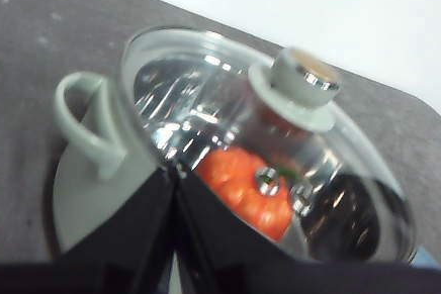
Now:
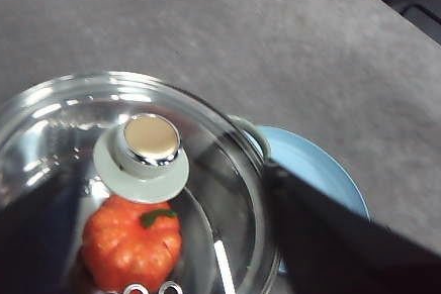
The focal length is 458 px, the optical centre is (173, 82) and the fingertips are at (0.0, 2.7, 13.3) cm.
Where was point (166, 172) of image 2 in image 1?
[313, 107]
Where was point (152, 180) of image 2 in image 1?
[297, 108]
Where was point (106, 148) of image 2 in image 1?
[258, 71]
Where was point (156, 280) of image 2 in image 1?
[261, 229]
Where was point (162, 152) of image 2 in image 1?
[321, 75]
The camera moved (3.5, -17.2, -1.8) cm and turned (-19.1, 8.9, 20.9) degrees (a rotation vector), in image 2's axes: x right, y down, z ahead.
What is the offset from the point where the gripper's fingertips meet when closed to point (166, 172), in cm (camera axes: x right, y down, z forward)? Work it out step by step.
In image 1: (313, 107)
Lens distortion: small
Without the rotation = (313, 107) rotated by (19.1, -8.9, -20.9) degrees = (216, -85)
Parallax in y = -85 − 172 = -257 px
Pixels from centre = -85 − 82 = -167 px
Depth = (focal length × move down − pixels from centre × move ahead) ÷ parallax = (458 × (-17.2) − (-167) × (-1.8)) ÷ (-257) = (-7877.6 − 300.6) ÷ (-257) = -8178.2 ÷ (-257) = 31.8 cm
Right of the camera = (x − centre x) × depth ÷ focal length = (166 − 173) × 31.8 ÷ 458 = -0.5 cm
Down from the camera = (y − centre y) × depth ÷ focal length = (172 − 82) × 31.8 ÷ 458 = 6.2 cm
Offset = (right, down, depth) − fingertips = (-0.5, 6.2, 31.8) − (0.0, 2.7, 13.3) = (-0.5, 3.5, 18.5) cm
Between the fingers? no
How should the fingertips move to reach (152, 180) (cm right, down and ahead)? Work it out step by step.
In image 1: (297, 108)
Lens distortion: small
Without the rotation = (297, 108) rotated by (19.1, -8.9, -20.9) degrees = (201, -78)
Parallax in y = -78 − 180 = -258 px
Pixels from centre = -78 − 82 = -160 px
Depth = (focal length × move down − pixels from centre × move ahead) ÷ parallax = (458 × (-17.2) − (-160) × (-1.8)) ÷ (-258) = (-7877.6 − 288) ÷ (-258) = -8165.6 ÷ (-258) = 31.6 cm
Right of the camera = (x − centre x) × depth ÷ focal length = (152 − 173) × 31.6 ÷ 458 = -1.4 cm
Down from the camera = (y − centre y) × depth ÷ focal length = (180 − 82) × 31.6 ÷ 458 = 6.8 cm
Offset = (right, down, depth) − fingertips = (-1.4, 6.8, 31.6) − (0.0, 2.7, 13.3) = (-1.4, 4.1, 18.3) cm
Between the fingers? no
